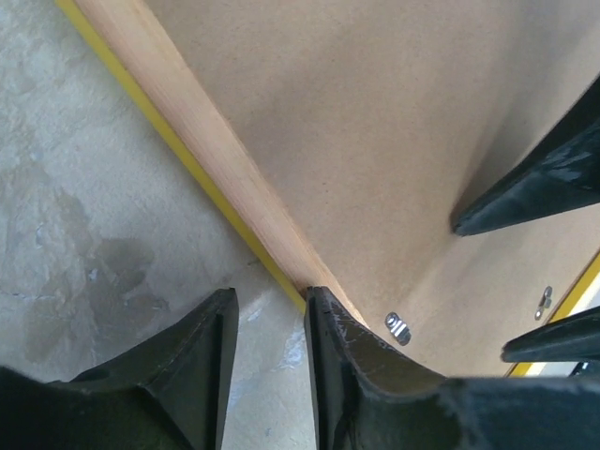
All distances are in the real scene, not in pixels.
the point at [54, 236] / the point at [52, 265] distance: 0.9 cm.
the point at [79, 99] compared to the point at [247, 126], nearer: The point at [79, 99].
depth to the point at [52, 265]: 11.9 cm.
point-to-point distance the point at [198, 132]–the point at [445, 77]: 11.3 cm.
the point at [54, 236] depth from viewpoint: 11.8 cm.
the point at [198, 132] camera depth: 12.3 cm.
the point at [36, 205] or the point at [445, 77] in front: The point at [36, 205].
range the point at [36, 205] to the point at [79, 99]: 3.3 cm.
